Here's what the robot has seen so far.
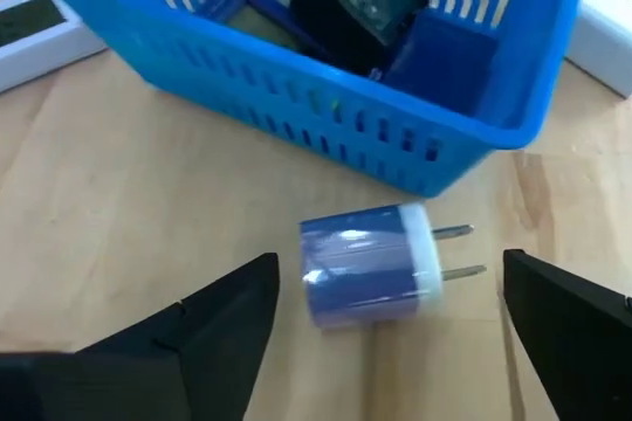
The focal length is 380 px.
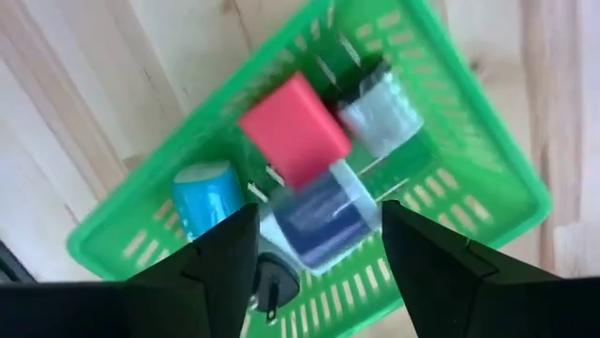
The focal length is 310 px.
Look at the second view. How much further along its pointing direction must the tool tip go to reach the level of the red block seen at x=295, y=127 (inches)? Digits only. 0.7
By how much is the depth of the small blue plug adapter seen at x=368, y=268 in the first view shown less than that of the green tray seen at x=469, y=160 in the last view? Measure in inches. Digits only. 1.2
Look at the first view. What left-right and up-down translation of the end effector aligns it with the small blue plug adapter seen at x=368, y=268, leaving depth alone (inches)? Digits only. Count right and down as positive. -0.4, -0.2
